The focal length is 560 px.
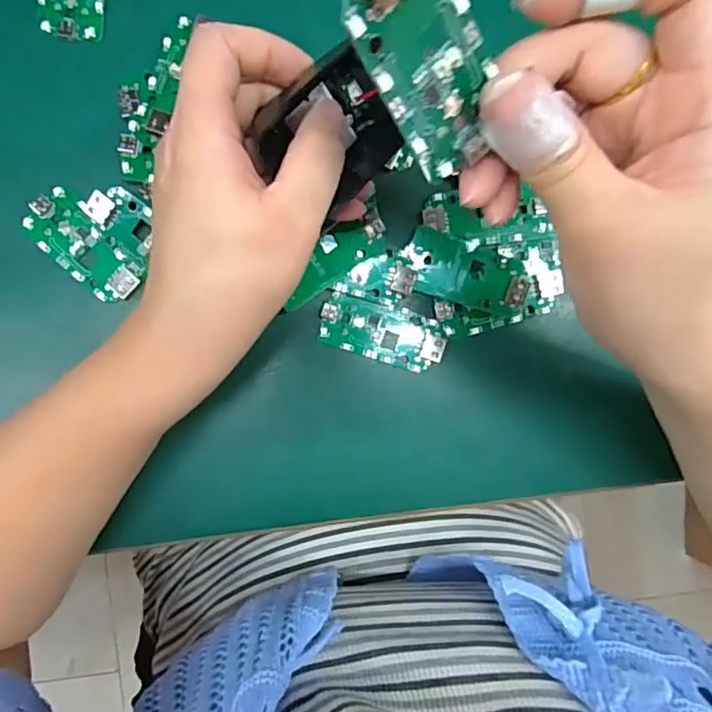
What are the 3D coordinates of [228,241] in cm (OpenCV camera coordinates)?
(-4.3, -3.7, 18.0)

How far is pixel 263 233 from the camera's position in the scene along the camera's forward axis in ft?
0.601

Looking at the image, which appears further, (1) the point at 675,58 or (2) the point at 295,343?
(2) the point at 295,343

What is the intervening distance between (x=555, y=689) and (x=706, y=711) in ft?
0.162

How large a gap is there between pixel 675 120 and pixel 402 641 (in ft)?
0.704

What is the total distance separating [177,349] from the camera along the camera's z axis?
0.620 ft

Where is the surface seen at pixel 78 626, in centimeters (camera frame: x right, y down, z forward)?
(-50.2, 48.4, 95.8)

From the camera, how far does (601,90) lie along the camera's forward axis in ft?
0.549

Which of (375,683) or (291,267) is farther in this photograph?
(375,683)

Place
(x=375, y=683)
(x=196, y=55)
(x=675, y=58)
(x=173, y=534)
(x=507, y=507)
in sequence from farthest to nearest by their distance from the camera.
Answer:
(x=507, y=507) > (x=173, y=534) > (x=375, y=683) > (x=196, y=55) > (x=675, y=58)

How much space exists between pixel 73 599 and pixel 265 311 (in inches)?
39.51

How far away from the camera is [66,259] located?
10.52 inches

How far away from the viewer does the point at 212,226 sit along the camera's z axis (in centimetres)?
17.7

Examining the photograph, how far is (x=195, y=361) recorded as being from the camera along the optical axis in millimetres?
192

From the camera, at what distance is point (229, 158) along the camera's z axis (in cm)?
17.7

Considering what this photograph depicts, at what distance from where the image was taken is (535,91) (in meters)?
0.155

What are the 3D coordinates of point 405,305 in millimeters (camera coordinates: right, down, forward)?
(23, -26, 286)

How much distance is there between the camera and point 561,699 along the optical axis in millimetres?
210

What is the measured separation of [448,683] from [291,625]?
0.065 meters

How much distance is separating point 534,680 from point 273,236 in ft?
0.632

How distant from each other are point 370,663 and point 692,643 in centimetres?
15.2

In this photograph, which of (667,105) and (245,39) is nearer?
(667,105)

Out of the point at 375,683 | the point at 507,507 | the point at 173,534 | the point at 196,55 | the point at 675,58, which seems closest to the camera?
the point at 675,58
